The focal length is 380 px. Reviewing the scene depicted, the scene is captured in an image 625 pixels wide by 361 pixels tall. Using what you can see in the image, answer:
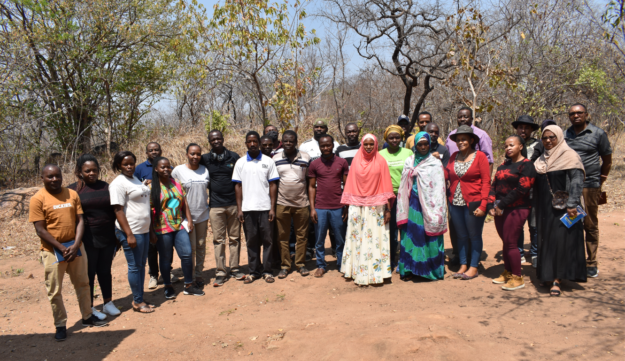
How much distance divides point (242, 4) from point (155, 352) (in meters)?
6.94

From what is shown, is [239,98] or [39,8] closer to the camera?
[39,8]

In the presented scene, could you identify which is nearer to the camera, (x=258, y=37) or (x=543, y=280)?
(x=543, y=280)

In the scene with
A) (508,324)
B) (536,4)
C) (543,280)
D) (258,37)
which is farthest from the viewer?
(536,4)

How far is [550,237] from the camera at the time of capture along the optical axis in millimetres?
4176

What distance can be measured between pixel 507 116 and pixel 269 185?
9608mm

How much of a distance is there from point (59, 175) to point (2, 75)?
22.3ft

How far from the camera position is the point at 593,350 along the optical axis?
2982 mm

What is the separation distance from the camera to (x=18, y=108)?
31.7ft

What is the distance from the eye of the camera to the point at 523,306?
3875 mm

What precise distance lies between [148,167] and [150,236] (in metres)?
1.19

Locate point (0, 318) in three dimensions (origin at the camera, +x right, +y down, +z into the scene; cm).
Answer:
(-374, 166, 460)

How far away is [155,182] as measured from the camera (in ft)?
14.7

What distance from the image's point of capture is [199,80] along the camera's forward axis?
10.9m

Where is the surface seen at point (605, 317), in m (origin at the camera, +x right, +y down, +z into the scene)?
(2.71, 1.27, 3.55)

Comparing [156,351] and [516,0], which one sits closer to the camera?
[156,351]

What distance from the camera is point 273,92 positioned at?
1847 centimetres

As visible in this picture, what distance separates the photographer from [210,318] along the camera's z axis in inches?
166

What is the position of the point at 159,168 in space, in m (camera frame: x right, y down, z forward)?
(-1.77, -0.14, 4.44)

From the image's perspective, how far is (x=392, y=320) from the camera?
368 cm

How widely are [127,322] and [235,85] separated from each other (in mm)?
14589

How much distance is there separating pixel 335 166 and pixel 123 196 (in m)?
2.52

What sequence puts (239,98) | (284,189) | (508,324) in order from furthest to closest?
1. (239,98)
2. (284,189)
3. (508,324)
